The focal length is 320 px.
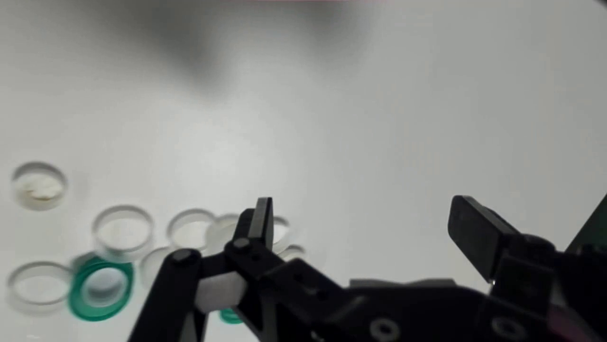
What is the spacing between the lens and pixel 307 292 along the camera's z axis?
85 mm

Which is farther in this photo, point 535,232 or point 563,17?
point 535,232

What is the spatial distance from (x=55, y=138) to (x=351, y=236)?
0.839 ft

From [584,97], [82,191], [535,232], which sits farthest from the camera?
[535,232]

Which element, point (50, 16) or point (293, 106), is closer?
point (50, 16)

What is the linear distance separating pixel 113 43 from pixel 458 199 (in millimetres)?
207

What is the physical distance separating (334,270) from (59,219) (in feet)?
0.804

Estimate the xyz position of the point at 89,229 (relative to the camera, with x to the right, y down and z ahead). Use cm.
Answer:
(-15.1, 4.3, 23.4)

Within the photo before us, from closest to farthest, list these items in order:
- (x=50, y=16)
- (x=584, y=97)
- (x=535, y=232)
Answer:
(x=50, y=16), (x=584, y=97), (x=535, y=232)

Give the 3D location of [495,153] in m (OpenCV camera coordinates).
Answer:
(0.210, -0.018, 0.346)

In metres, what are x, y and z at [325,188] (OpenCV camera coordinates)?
(0.024, 0.016, 0.290)

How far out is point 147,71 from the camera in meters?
0.202

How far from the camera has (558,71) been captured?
323 mm

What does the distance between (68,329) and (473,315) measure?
0.310 metres

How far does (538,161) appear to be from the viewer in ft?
1.236

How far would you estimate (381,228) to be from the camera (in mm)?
337

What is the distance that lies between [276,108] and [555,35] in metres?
0.272

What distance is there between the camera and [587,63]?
0.332 metres

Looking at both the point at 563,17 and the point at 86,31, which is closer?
the point at 86,31

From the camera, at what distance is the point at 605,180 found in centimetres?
44.6

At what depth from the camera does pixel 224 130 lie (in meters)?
0.236

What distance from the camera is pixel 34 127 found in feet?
0.641

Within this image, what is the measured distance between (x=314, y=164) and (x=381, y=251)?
0.474 ft
